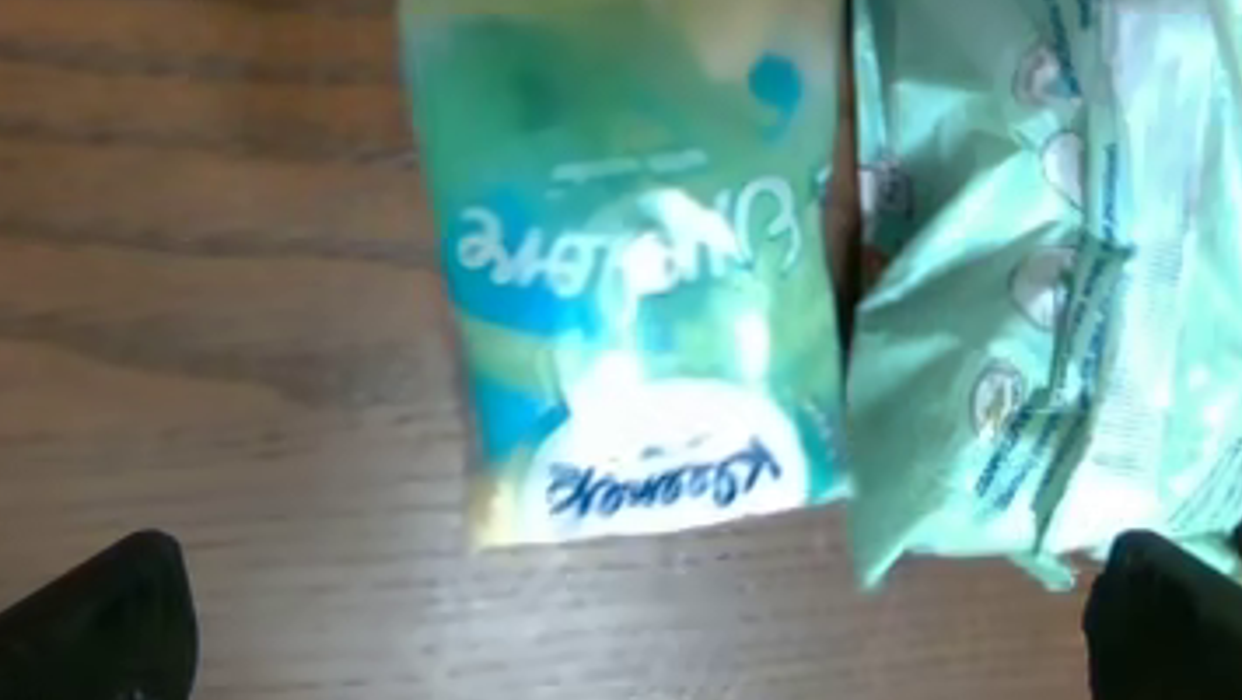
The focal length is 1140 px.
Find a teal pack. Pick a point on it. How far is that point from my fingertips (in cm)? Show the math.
Where the fingertips would meet: at (621, 600), depth ≈ 9.5 cm
Teal pack: at (617, 68), depth ≈ 12.5 cm
Ahead = object depth - fingertip depth = 12.5 - 9.5 = 3.0 cm
Right of the fingertips ≈ -0.1 cm
Down from the fingertips ≈ -4.8 cm
Distance = √(ahead² + right² + down²) = √(3.0² + (-0.1)² + (-4.8)²) = 5.7 cm
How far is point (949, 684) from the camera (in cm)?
19.0
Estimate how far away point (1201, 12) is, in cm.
12.7
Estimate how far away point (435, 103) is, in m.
0.13
